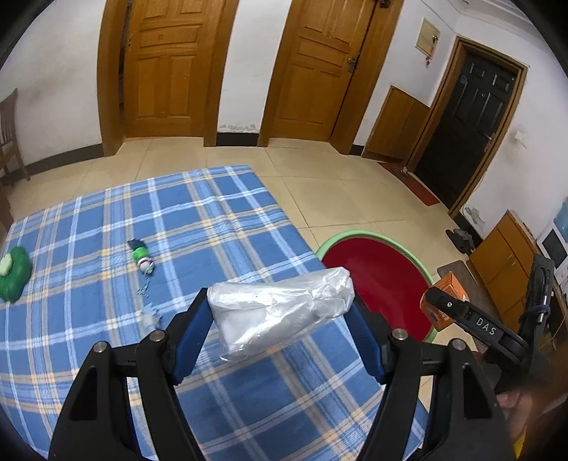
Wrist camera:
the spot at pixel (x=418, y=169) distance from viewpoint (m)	2.32
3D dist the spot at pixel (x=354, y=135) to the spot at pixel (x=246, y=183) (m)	2.00
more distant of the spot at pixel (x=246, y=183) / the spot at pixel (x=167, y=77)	spot at pixel (x=167, y=77)
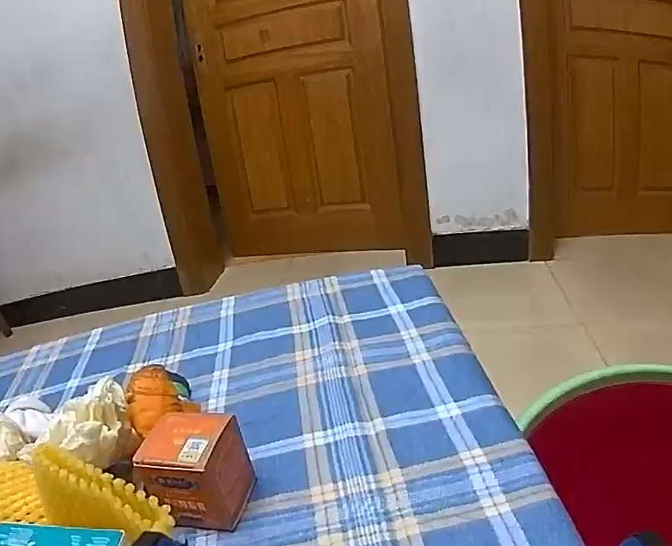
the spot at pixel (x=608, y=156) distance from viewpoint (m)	1.91
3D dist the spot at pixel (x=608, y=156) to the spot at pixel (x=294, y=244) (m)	1.36
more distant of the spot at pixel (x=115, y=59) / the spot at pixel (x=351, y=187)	spot at pixel (x=351, y=187)
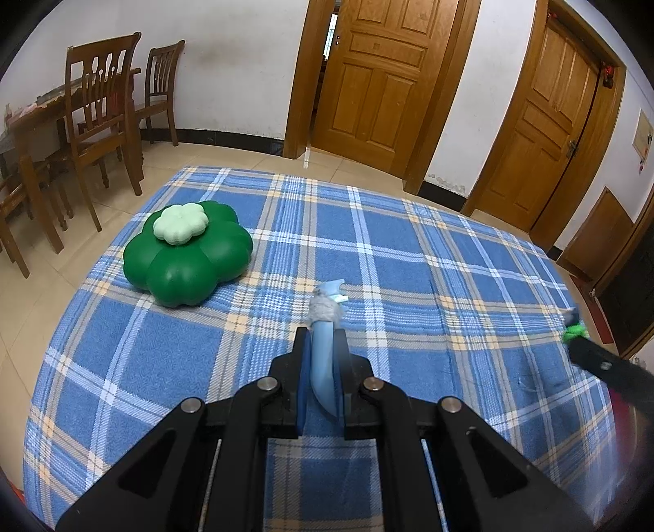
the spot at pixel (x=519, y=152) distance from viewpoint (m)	1.32
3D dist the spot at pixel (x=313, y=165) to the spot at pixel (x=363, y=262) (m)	1.62
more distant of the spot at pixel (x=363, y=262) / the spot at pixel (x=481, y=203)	spot at pixel (x=481, y=203)
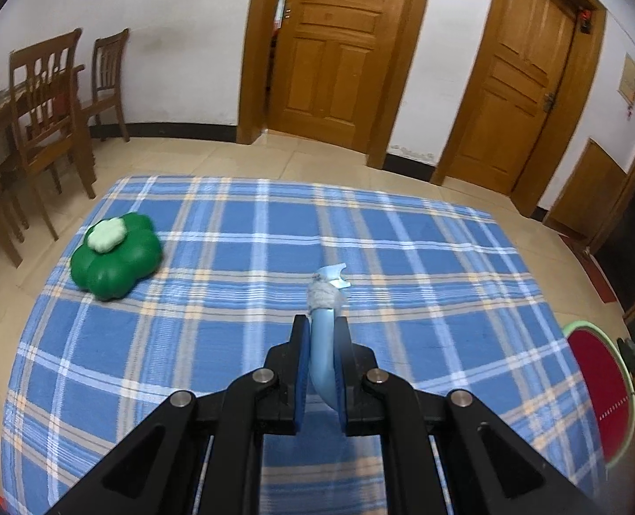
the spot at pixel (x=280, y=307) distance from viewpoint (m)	0.20
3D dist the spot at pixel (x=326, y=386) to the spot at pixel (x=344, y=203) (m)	0.24
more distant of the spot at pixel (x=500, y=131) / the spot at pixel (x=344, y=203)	spot at pixel (x=500, y=131)
